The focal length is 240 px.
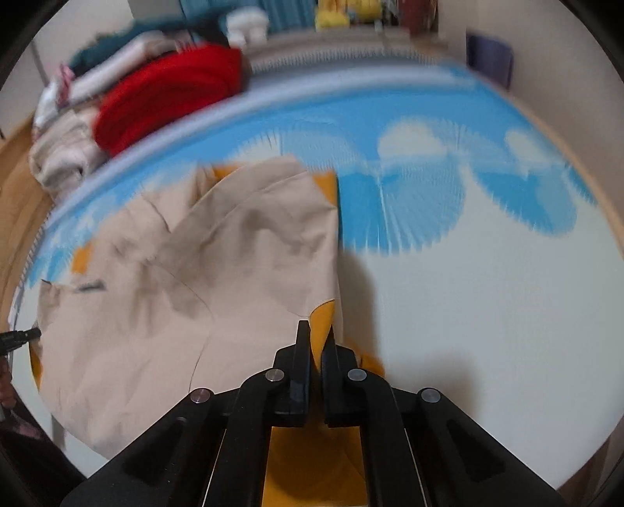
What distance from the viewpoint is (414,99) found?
1.449ft

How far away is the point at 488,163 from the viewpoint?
0.982 ft

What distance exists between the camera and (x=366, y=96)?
471 mm

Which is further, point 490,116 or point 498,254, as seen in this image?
point 490,116

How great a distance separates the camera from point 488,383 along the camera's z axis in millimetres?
158

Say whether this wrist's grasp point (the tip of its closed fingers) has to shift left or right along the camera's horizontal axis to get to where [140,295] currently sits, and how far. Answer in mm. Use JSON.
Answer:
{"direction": "left", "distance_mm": 199}

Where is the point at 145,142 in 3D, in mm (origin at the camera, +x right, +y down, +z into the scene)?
(-545, -396, 570)

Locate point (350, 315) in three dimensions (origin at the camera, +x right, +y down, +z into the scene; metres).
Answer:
(0.035, 0.048, 0.221)

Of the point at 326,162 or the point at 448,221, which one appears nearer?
the point at 448,221

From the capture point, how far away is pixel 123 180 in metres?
0.500

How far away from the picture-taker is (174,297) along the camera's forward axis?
217 mm

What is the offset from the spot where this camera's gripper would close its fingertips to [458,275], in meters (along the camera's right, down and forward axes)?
(0.152, -0.025, 0.091)

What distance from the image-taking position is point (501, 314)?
187mm

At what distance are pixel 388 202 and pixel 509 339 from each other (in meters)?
0.214

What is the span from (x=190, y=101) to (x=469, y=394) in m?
0.897

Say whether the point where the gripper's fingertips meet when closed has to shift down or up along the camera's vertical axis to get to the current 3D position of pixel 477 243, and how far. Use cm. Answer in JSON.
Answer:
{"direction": "up", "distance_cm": 6.0}

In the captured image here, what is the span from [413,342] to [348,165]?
0.849 ft

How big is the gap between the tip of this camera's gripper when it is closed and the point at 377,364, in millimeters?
98

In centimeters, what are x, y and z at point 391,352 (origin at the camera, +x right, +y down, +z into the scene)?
(7.0, 7.8, 19.6)

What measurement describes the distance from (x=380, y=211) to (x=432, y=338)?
6.22 inches

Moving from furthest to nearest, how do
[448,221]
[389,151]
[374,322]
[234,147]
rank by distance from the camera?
[234,147]
[389,151]
[448,221]
[374,322]

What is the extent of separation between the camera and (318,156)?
0.357 meters

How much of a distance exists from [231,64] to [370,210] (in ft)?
2.529

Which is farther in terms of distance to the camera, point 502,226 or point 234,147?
point 234,147

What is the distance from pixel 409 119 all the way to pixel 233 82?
57.0cm

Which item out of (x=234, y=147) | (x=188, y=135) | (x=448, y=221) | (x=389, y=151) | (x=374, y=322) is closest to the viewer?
(x=374, y=322)

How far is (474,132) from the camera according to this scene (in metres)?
0.348
